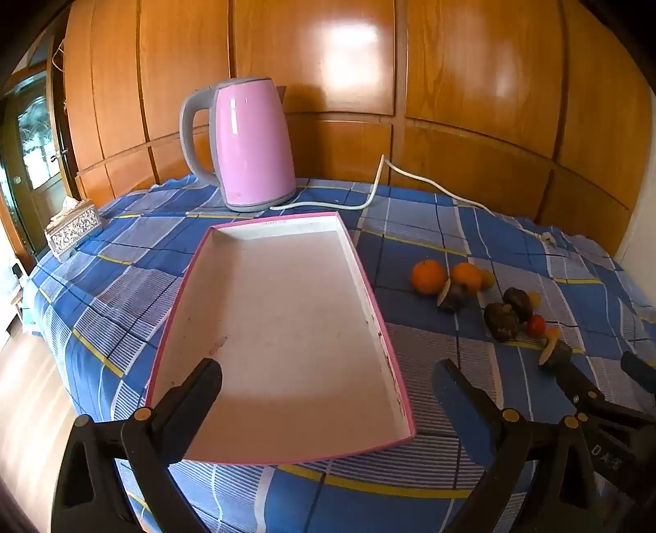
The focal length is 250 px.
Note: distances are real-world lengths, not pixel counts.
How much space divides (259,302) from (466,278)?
22.4 cm

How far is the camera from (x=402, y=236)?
1.176ft

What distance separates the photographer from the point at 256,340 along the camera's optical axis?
219 millimetres

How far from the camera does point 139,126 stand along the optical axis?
0.538 meters

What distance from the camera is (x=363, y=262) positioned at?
310 millimetres

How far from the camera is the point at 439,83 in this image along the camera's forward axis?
339 mm

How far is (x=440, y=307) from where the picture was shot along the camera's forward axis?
0.832 feet

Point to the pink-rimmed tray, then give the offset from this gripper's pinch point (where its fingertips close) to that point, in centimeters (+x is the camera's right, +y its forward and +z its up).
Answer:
(287,327), offset (-3.5, 9.9, -0.4)

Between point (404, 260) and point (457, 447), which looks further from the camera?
point (404, 260)

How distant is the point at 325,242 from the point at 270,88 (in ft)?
0.931

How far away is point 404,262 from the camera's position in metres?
0.313

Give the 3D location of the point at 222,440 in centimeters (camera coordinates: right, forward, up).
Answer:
(-7.6, 14.8, -11.4)

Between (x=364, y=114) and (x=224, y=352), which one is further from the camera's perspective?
(x=364, y=114)

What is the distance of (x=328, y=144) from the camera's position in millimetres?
499

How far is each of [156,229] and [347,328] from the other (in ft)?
1.424

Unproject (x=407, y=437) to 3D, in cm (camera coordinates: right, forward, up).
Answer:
(4.9, 12.6, -9.1)

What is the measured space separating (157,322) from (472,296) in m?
0.368
